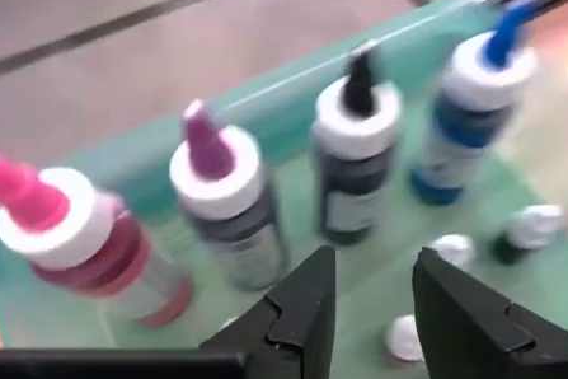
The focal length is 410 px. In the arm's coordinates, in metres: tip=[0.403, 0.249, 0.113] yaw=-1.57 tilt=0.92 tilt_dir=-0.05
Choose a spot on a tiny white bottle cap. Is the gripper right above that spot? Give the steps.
Tiny white bottle cap: at (404, 346)
Where the gripper would land: (353, 351)
Gap right in the picture ~ 0.021 m
Gap up in the picture ~ -0.001 m
Picture right, in the arm's axes = (cos(yaw), sin(yaw)) = (cos(-1.57), sin(-1.57)) = (0.001, -1.000)
Picture up, in the arm's axes = (-sin(yaw), cos(yaw)) = (1.000, 0.001)
Move = gap right * picture right + gap up * picture up = 0.021 * (0.001, -1.000) + (-0.001) * (1.000, 0.001) = (-0.001, -0.021) m
Goal = tip + move = (0.403, 0.249) + (-0.001, -0.021) = (0.402, 0.228) m
Distance to move = sqrt((-0.001)**2 + (-0.021)**2) = 0.021 m
Lined up (within 0.02 m)? 0.021 >= 0.02, so no
